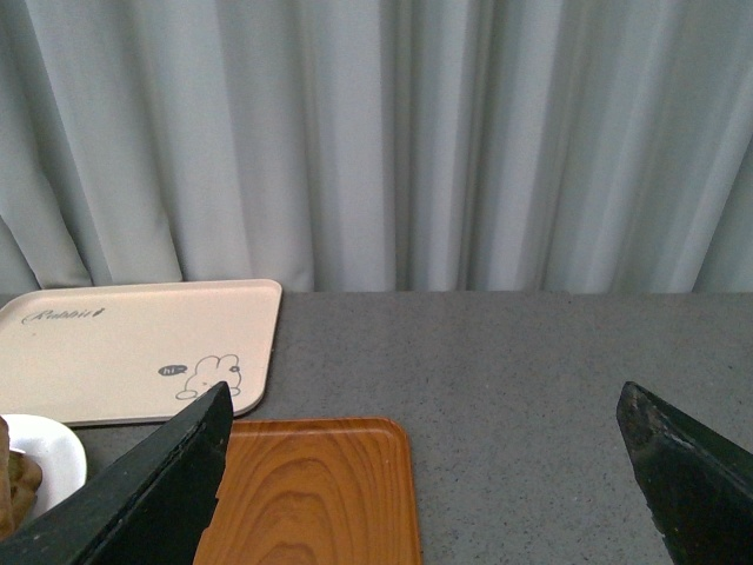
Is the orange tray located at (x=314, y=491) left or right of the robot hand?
Left

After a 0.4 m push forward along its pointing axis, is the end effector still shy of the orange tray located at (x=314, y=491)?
Nope

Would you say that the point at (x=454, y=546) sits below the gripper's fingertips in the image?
Yep

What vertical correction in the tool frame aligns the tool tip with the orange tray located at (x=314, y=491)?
Down: 0.279 m

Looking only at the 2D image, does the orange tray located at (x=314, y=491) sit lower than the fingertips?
Yep

